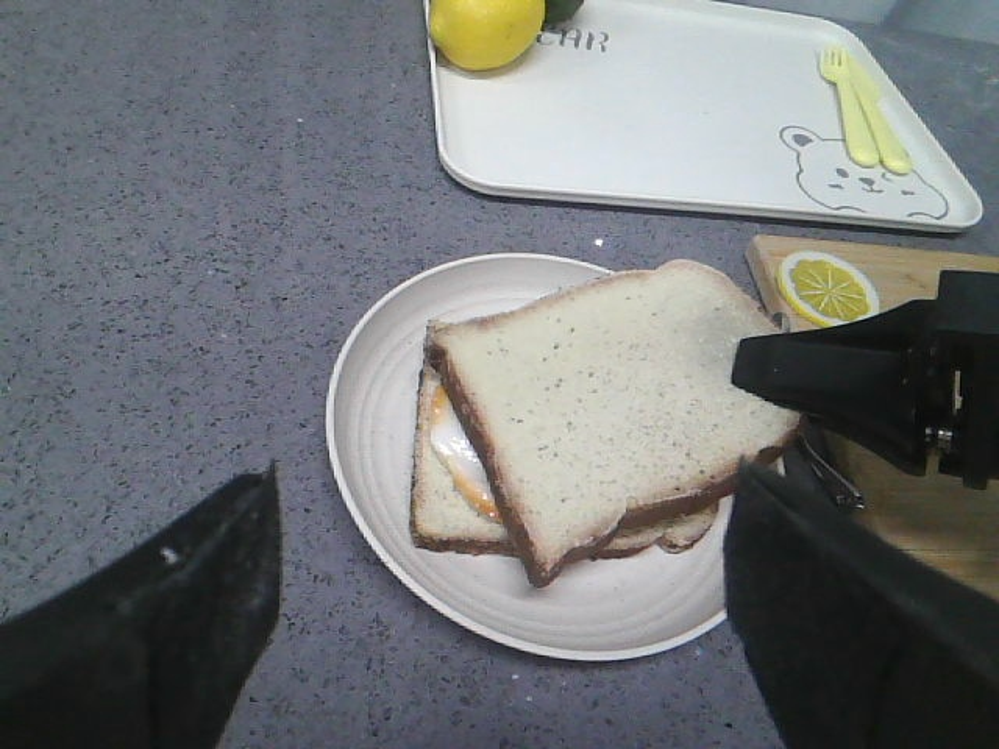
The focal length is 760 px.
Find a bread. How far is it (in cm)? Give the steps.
Location: (604, 417)
Endpoints: (573, 288), (680, 515)
Apparent size = sqrt((680 - 573)**2 + (515 - 288)**2) = 251 px
Physical size ~ 10.9 cm
Distance from the camera = focal length * physical size / apparent size = 760 * 10.9 / 251 = 33.0 cm
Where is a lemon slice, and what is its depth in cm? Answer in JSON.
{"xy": [820, 284], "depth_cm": 42.7}
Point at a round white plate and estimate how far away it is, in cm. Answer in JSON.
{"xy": [609, 609], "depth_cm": 29.8}
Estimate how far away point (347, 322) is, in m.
0.37
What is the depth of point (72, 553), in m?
0.28
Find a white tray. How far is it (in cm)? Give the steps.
Location: (689, 105)
Endpoints: (433, 84), (923, 124)
Apparent size = sqrt((923 - 433)**2 + (124 - 84)**2) = 492 px
Physical size ~ 37.0 cm
Distance from the camera = focal length * physical size / apparent size = 760 * 37.0 / 492 = 57.2 cm
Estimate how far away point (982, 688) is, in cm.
6.5
